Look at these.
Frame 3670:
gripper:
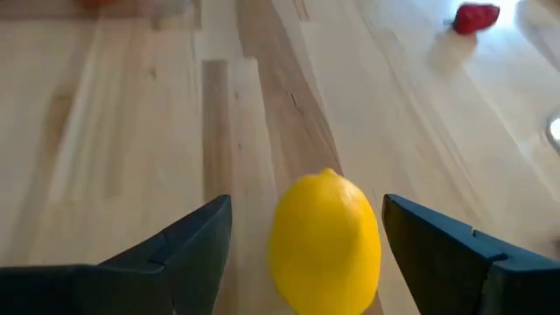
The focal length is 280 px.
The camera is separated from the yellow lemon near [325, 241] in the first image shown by 114 mm.
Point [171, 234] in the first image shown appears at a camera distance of 71 mm.
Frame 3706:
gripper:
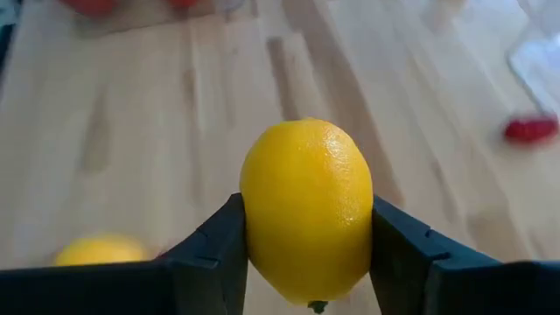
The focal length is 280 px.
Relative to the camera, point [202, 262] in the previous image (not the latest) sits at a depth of 76 mm.
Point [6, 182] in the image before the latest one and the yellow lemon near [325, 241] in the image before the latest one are 186 mm apart.
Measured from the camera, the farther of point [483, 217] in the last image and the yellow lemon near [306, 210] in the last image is point [483, 217] in the last image.
